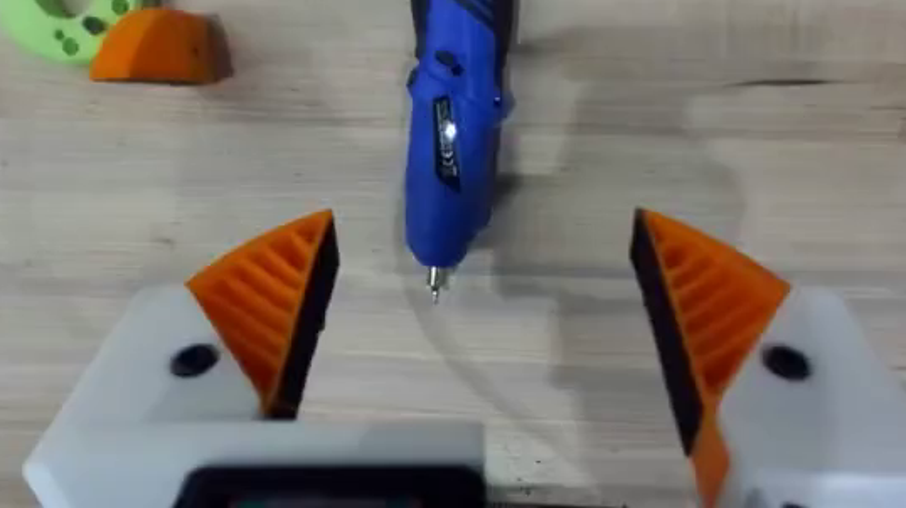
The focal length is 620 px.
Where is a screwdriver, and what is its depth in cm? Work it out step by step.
Pixel: (458, 71)
Edges: (410, 98), (508, 102)
Size in pixels = sqrt((508 - 410)^2 + (102 - 98)^2) = 98 px
Actual size: about 5.3 cm
Distance = focal length * actual size / size in pixels = 620 * 5.3 / 98 = 33.5 cm
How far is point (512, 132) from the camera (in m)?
0.37
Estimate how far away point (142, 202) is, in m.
0.39
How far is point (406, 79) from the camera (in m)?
0.37
